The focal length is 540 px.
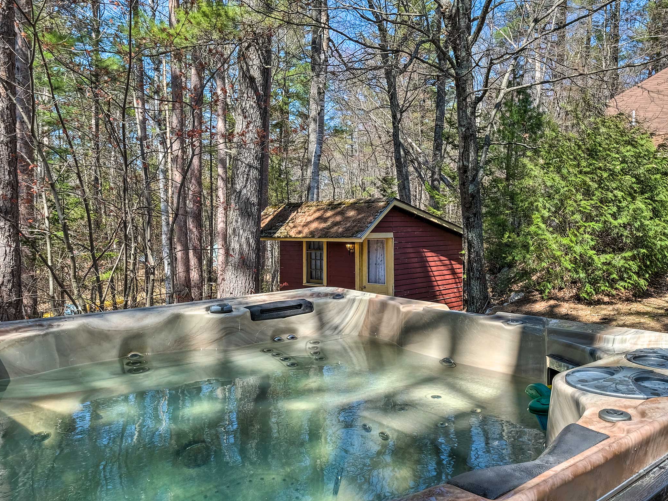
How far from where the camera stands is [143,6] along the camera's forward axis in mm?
5975

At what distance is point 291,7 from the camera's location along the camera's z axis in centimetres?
513

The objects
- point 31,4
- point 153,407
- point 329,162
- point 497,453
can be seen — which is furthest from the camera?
point 329,162

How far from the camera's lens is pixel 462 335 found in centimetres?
256

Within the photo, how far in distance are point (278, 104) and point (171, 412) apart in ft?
33.2

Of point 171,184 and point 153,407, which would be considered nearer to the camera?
point 153,407

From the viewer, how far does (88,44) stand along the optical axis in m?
6.11

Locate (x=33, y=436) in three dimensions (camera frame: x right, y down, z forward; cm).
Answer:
(-107, 68, 214)

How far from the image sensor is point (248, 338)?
3217 mm

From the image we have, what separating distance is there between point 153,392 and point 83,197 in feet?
8.64

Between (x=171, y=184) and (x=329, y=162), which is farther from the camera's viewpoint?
(x=329, y=162)

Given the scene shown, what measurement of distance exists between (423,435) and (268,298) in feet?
5.70

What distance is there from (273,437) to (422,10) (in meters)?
5.90

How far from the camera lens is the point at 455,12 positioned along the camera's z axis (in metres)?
4.27

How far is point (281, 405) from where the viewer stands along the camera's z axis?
93.9 inches

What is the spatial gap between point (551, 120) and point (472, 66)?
149 inches

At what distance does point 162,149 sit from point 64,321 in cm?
445

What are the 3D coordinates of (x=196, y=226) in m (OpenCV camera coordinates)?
(-2.24, -0.39, 9.64)

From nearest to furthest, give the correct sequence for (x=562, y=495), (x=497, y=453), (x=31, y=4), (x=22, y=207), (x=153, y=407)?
(x=562, y=495)
(x=497, y=453)
(x=153, y=407)
(x=31, y=4)
(x=22, y=207)

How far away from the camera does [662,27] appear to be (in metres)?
8.43

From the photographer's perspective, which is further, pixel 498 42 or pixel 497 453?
pixel 498 42

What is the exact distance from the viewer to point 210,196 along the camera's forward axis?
12.6 metres

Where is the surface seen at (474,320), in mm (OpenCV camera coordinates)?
(675, 332, 2485)
